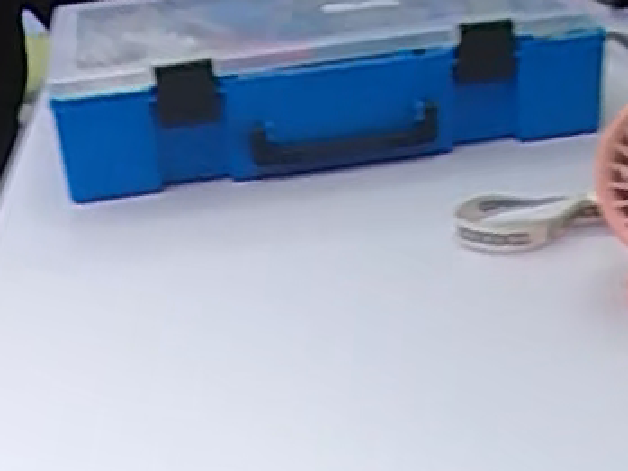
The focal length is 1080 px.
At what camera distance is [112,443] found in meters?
0.82

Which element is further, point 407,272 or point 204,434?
point 204,434

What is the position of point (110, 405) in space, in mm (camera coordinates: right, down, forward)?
(-151, 126, 794)

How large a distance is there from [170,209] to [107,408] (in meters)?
0.22

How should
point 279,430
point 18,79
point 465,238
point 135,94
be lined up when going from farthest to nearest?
point 18,79 > point 279,430 > point 135,94 > point 465,238

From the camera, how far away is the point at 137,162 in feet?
2.34

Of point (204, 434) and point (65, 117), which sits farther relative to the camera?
point (204, 434)

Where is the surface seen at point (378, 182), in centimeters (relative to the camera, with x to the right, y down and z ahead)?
(4.0, -3.3, 67.5)

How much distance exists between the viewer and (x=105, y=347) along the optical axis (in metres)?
0.76

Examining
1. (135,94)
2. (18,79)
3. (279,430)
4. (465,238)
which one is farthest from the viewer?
(18,79)

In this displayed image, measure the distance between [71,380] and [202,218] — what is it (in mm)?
224

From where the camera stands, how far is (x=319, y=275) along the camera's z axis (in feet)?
2.15

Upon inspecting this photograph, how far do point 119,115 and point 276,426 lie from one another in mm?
253

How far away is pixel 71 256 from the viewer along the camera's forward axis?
697 mm

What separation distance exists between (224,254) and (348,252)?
0.08 m

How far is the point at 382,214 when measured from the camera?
64.0cm

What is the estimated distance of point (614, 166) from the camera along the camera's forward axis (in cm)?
48.5

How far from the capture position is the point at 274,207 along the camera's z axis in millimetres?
651

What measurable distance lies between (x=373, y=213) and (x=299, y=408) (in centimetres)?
17.3

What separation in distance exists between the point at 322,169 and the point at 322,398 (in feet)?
0.53

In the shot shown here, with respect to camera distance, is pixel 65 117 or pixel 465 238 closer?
pixel 465 238

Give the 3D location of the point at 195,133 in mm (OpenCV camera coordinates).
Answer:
(-74, -64, 671)

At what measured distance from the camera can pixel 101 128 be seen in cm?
69.0
